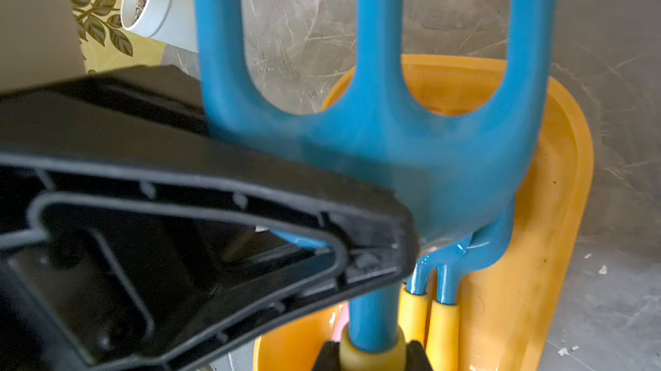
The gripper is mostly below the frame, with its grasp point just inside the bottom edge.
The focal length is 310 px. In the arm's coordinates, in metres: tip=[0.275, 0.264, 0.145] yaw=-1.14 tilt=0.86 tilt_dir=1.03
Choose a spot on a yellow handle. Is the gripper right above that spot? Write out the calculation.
Yellow handle: pixel (443, 349)
Spot straight below the gripper: (477, 303)
Gap right in the image: about -0.018 m
Gap up in the image: about -0.025 m
Image right, in the arm's axes = (cos(yaw), sin(yaw)) = (cos(-1.14), sin(-1.14)) = (0.418, -0.909)
Image up, in the arm's axes = (-sin(yaw), cos(yaw)) = (0.909, 0.418)
Move = gap right * image right + gap up * image up = -0.018 * (0.418, -0.909) + (-0.025) * (0.909, 0.418) = (-0.030, 0.006) m
Target = tip + move = (0.275, 0.264) + (-0.030, 0.006) = (0.245, 0.270) m
Distance to move = sqrt((-0.030)^2 + 0.006^2) = 0.031 m
Lined up (within 0.02 m)? 0.031 >= 0.02, so no
